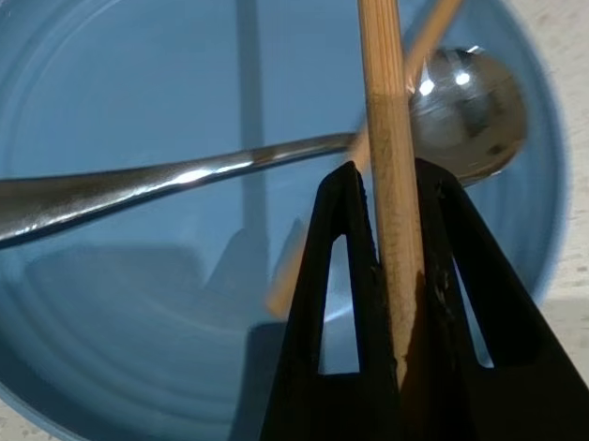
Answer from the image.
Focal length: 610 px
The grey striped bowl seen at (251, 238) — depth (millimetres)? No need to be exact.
not in view
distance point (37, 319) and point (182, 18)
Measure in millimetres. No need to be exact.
approximately 115 millimeters
